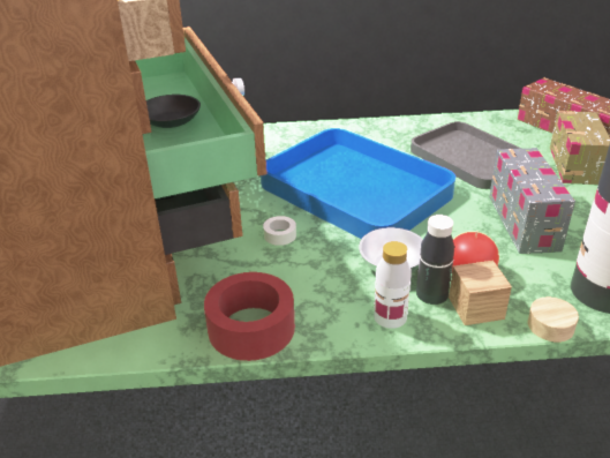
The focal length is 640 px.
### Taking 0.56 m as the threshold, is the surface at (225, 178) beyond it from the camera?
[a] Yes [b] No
a

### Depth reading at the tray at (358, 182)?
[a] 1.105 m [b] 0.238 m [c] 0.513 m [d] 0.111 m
a

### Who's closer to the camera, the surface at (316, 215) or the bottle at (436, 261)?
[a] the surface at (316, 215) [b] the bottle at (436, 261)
b

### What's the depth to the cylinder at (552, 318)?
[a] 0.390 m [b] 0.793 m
b

